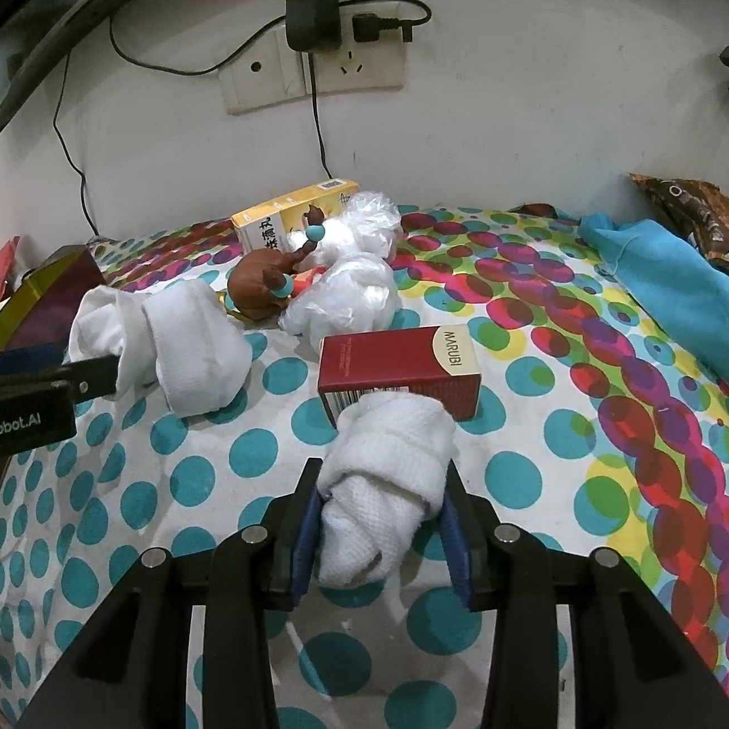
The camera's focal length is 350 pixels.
Q: Looking at this photo, what's the depth of the red box near (x=402, y=370)?
A: ~124 millimetres
Q: The rolled white sock near (x=386, y=483) — how wide is it in reality?
A: ~34 millimetres
Q: Is it the rolled white sock near (x=386, y=483) or the dotted bedspread near (x=245, y=449) that's farther from the camera?
A: the dotted bedspread
